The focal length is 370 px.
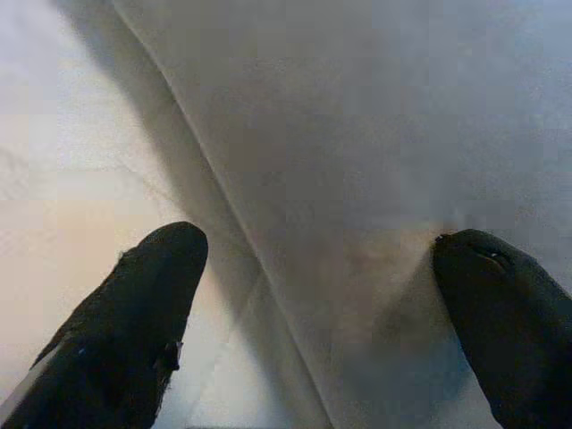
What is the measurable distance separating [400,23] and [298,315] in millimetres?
91

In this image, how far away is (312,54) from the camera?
0.11 meters

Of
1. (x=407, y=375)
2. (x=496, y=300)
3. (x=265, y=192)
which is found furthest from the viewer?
(x=265, y=192)

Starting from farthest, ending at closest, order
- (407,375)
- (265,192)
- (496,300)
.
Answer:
1. (265,192)
2. (407,375)
3. (496,300)

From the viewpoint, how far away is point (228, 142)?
12.6cm

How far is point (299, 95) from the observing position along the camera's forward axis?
0.366ft

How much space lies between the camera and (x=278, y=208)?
0.11 m

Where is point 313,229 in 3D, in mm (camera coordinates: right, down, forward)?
(7, 4, 109)

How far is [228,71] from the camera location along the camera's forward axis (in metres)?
0.13

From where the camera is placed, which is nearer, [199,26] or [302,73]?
[302,73]

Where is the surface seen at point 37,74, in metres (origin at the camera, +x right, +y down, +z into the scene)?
(-0.134, -0.074, 0.191)

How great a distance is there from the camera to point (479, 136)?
99mm

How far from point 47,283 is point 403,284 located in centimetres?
13.9

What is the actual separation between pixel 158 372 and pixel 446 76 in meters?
0.10

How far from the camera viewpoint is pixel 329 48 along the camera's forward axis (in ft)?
0.36

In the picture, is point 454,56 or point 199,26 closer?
point 454,56

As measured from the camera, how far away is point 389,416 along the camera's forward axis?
98 millimetres

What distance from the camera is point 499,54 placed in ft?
0.33

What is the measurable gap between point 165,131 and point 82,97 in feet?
0.15

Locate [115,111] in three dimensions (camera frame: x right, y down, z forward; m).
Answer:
(-0.095, -0.057, 0.198)

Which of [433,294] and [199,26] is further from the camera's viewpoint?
[199,26]

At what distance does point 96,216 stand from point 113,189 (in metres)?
0.02
